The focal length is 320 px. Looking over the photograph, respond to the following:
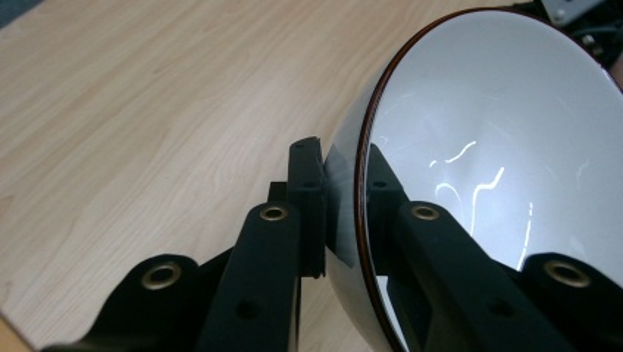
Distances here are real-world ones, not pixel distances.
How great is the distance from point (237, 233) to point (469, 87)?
0.682ft

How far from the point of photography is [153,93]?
0.331 m

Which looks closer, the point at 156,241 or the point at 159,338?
the point at 159,338

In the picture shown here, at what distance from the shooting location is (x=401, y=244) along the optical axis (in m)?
0.075

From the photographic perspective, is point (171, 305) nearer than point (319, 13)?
Yes

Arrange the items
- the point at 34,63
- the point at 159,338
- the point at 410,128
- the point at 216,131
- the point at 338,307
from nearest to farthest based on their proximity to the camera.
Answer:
the point at 159,338, the point at 410,128, the point at 338,307, the point at 216,131, the point at 34,63

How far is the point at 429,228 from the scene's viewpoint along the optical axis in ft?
0.234

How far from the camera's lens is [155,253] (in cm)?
26.8

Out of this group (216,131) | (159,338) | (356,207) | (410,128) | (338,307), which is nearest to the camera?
(159,338)

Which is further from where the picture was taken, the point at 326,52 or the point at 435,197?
the point at 326,52

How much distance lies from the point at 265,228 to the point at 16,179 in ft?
1.111

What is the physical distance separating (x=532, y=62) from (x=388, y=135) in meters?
0.072

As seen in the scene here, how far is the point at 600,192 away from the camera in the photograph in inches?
6.12

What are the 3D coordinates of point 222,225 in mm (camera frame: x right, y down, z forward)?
(-76, 44, 278)

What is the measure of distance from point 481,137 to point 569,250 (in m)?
0.072

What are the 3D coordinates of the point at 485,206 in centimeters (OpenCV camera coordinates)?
(9.6, 1.7, 17.2)

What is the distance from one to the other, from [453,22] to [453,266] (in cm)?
9.9

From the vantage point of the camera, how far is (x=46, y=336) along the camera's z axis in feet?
0.796

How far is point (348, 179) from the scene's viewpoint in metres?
0.090

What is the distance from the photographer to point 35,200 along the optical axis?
0.930ft

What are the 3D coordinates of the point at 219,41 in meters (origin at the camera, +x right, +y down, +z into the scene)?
(-0.102, -0.152, 0.360)

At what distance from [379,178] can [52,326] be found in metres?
0.294

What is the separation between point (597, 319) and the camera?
0.051m
